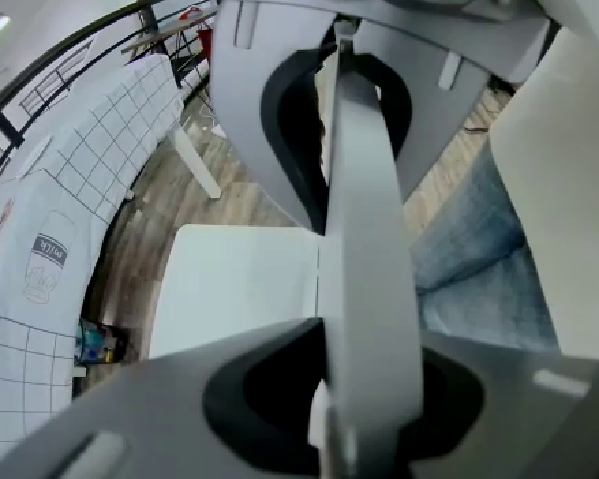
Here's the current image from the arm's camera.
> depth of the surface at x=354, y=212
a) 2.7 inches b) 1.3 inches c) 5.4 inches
a
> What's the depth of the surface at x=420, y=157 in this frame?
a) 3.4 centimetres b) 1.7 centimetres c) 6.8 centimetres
c
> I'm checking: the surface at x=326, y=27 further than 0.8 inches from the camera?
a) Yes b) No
a
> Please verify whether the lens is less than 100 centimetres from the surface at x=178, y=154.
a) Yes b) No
b
